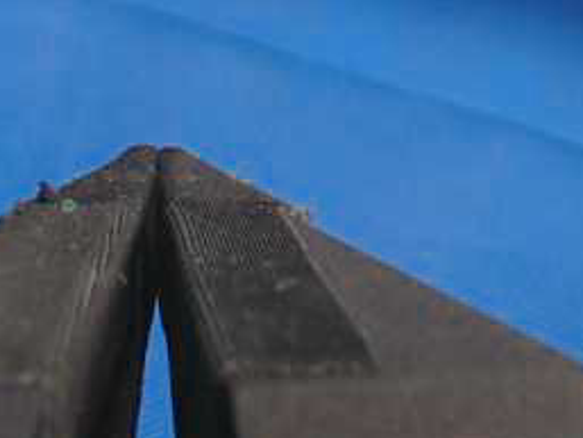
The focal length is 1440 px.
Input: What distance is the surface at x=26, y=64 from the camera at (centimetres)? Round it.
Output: 29 cm
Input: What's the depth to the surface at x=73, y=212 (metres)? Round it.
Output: 0.12 m
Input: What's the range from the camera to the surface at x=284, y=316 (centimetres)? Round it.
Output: 9 cm
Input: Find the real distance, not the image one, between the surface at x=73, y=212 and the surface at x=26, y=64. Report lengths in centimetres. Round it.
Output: 17 cm
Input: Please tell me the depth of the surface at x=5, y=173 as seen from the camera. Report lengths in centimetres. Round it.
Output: 27 cm
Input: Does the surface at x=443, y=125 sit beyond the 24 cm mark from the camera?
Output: yep
